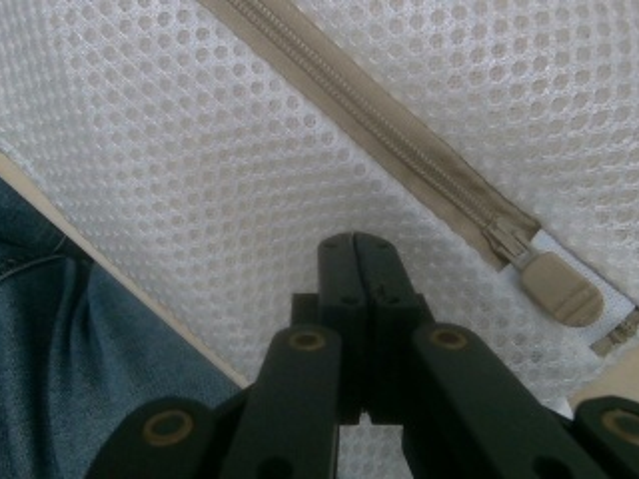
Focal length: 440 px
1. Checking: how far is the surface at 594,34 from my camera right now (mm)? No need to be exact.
96
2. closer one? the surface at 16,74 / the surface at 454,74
surface at 454,74
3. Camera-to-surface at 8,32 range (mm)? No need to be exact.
118
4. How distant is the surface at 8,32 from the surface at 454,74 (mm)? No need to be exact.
120
